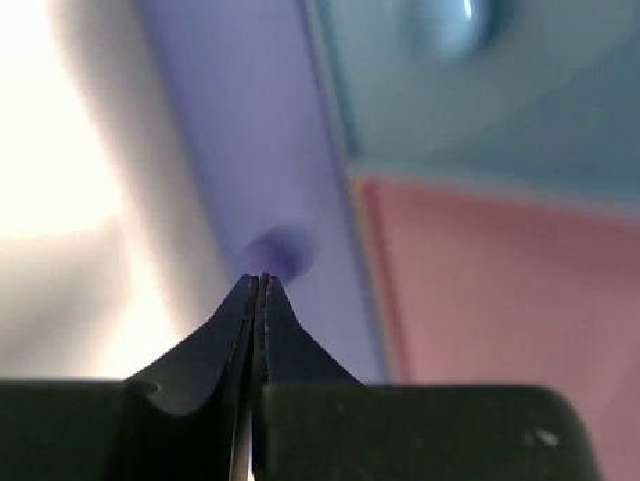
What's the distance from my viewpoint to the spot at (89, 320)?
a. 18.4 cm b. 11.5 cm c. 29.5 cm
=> a
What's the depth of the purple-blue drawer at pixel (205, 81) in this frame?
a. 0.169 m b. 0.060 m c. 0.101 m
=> a
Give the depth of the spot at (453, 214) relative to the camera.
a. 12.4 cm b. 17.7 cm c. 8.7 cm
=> a
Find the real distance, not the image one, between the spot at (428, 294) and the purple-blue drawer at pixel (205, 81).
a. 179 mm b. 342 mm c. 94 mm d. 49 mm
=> c
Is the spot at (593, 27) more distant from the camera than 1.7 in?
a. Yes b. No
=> a
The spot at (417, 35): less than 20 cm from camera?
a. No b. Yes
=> b
